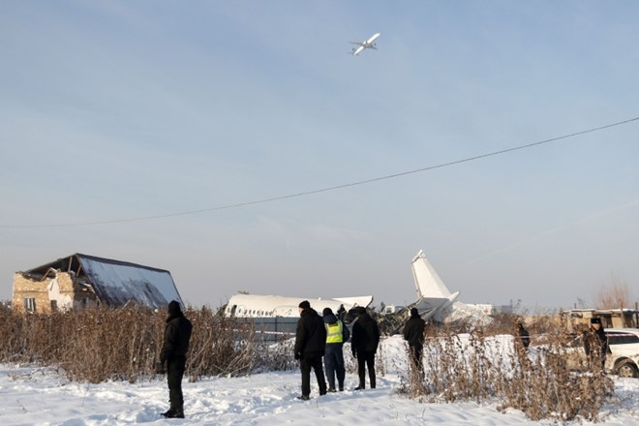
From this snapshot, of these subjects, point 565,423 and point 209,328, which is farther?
point 209,328

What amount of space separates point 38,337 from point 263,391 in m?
8.18

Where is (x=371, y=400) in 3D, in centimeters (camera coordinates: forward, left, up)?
(1116, -88, -318)

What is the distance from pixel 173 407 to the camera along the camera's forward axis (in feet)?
30.8

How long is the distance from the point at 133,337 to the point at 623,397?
9.75 meters

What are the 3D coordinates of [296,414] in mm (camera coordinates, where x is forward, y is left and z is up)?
(9438, 327, -2899)

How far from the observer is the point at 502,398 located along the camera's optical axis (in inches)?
429

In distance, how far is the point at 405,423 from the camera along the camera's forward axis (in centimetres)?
898

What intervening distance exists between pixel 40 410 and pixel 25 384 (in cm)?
382

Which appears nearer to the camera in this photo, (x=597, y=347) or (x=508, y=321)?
(x=597, y=347)

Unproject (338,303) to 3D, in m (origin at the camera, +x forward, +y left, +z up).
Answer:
(35.94, -1.03, -4.95)

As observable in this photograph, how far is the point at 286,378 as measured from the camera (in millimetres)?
14688

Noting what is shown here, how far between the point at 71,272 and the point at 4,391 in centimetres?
2009

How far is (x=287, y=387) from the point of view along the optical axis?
12484mm

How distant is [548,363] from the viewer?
1009cm

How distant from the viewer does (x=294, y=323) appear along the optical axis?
2606 centimetres

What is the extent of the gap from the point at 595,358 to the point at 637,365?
7507mm

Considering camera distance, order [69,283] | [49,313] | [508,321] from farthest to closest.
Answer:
[508,321] > [69,283] > [49,313]

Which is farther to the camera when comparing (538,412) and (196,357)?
(196,357)

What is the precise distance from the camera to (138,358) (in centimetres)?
1412

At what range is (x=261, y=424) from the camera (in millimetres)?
8695

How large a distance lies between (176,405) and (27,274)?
27299 millimetres

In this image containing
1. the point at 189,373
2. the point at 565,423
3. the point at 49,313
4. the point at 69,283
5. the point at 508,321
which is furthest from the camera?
the point at 508,321
